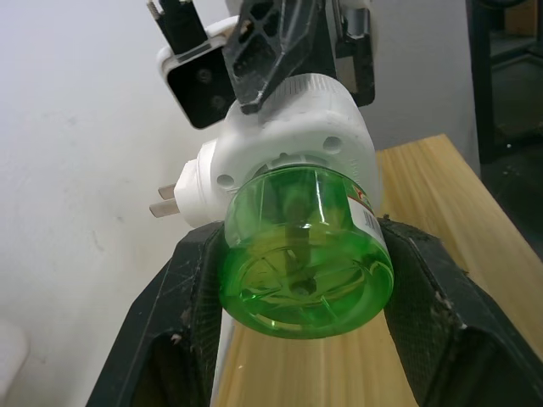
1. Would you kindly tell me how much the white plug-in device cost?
I'm afraid the photo can't tell me what the device cost.
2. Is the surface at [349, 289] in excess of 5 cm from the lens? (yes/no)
yes
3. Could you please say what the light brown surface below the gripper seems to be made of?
Wood, or a wood-look material.
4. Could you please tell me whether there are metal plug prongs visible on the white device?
Yes, there are.
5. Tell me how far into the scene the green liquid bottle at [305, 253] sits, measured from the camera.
7.6 cm
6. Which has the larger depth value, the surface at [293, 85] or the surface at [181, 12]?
the surface at [181, 12]
